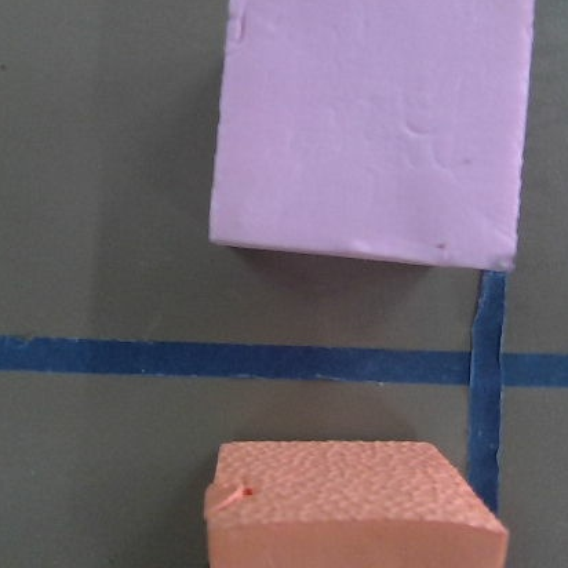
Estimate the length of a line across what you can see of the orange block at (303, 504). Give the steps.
Real span ≈ 5.8 cm
Edges: (206, 504), (483, 504)
Span in the image = 483 − 206 = 277 px
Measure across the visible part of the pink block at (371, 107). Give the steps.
Real span ≈ 6.1 cm
Edges: (222, 94), (524, 122)
Span in the image = √((524 − 222)² + (122 − 94)²) = 303 px
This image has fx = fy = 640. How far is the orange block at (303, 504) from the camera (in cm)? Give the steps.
Depth = focal length × real span ÷ span in the image = 640 × 5.8 ÷ 277 = 13.4 cm
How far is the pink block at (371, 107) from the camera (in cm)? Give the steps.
Depth = focal length × real span ÷ span in the image = 640 × 6.1 ÷ 303 = 12.9 cm
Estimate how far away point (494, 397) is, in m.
0.188
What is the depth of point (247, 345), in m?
0.183
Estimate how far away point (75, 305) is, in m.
0.180
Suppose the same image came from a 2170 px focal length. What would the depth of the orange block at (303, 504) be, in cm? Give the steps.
Depth = focal length × real span ÷ span in the image = 2170 × 5.8 ÷ 277 = 45.4 cm
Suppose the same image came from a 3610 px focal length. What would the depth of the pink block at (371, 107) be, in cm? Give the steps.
Depth = focal length × real span ÷ span in the image = 3610 × 6.1 ÷ 303 = 72.7 cm
